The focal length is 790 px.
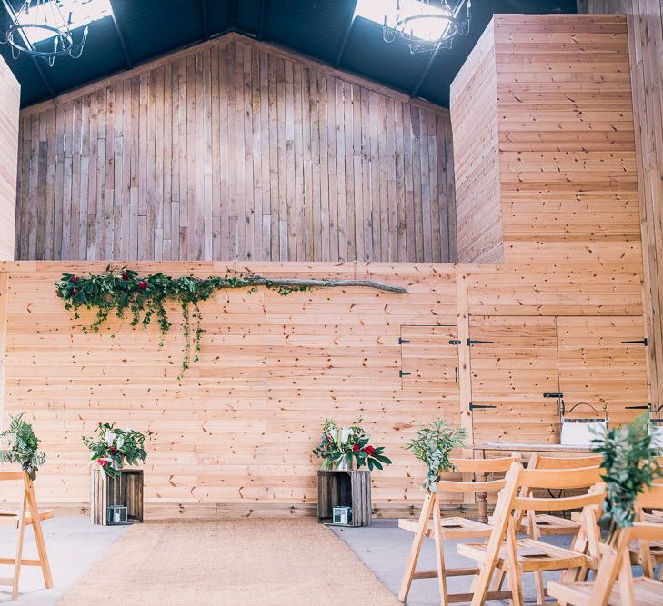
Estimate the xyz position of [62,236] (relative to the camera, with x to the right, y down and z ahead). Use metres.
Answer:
(-4.47, -1.10, 13.19)

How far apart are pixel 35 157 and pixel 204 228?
10.2 feet

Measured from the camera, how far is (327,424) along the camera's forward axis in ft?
29.2

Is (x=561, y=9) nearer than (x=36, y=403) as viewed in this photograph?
No

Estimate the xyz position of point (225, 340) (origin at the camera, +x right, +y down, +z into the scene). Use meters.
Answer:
(-1.25, 0.44, 9.30)

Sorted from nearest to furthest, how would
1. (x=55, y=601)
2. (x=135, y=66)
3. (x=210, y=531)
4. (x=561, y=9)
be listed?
(x=55, y=601), (x=210, y=531), (x=561, y=9), (x=135, y=66)

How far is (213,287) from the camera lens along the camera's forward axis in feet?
30.5

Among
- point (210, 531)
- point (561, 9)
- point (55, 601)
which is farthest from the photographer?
point (561, 9)

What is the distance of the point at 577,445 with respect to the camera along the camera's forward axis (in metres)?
8.59

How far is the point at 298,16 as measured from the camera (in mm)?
12859

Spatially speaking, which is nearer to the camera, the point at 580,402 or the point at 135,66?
the point at 580,402

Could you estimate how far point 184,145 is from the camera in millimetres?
13508

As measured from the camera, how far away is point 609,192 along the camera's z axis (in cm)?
953

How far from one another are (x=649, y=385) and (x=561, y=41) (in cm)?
429

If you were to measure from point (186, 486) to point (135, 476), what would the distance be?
64 cm

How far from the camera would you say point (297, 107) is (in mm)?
13805

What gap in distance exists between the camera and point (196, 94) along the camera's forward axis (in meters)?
13.7

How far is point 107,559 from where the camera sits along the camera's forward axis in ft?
21.1

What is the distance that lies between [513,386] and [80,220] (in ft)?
25.6

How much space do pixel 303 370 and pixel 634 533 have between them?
6.50 meters

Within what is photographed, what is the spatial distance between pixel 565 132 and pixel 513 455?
20.2 ft

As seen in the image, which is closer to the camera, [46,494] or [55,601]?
[55,601]

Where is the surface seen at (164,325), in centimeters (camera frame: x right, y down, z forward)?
(-194, 26, 920)
